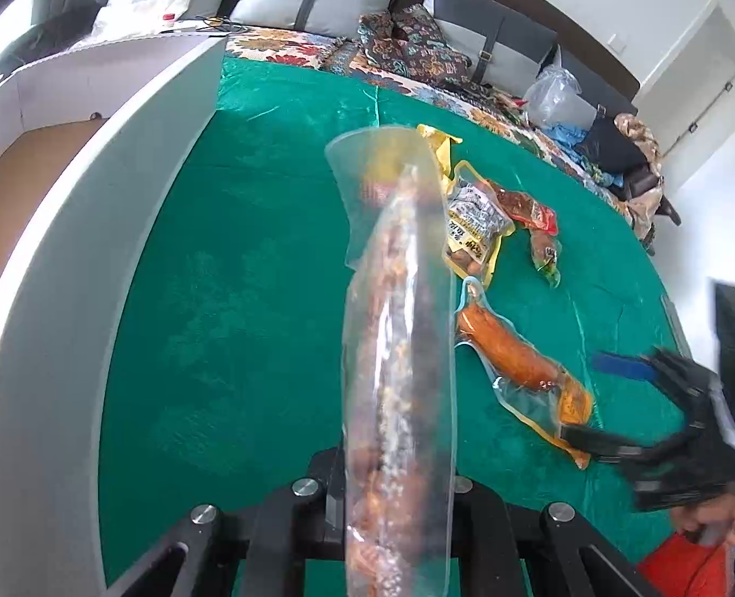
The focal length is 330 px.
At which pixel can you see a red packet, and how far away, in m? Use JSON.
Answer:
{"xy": [529, 211], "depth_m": 0.374}

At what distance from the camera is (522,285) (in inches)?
12.07

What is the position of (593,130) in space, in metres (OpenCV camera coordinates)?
(0.976, -0.785, 1.091)

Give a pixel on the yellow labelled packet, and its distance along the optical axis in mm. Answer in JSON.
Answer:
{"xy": [475, 219], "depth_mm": 295}

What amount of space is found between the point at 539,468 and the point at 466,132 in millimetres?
509

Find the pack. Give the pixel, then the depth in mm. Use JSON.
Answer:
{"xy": [516, 360], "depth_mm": 227}

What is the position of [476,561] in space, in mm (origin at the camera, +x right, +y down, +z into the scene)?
(20, 49, 46)

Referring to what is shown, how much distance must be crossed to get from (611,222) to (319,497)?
0.810m

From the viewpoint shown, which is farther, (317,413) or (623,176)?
(623,176)

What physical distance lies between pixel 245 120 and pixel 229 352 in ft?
0.894

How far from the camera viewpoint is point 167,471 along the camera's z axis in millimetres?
129

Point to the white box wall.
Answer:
(79, 268)

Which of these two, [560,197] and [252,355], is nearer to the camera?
[252,355]

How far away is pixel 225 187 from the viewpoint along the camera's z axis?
248mm

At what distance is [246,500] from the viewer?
0.136 meters

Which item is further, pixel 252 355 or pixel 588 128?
pixel 588 128

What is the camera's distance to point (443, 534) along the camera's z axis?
0.183ft

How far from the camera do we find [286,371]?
0.599 ft

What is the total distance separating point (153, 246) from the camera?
0.196m

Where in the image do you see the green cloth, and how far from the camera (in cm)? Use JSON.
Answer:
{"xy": [225, 300], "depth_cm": 19.4}

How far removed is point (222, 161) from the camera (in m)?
0.264

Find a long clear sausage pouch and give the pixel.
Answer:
(399,376)

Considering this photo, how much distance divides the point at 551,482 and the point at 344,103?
494 millimetres
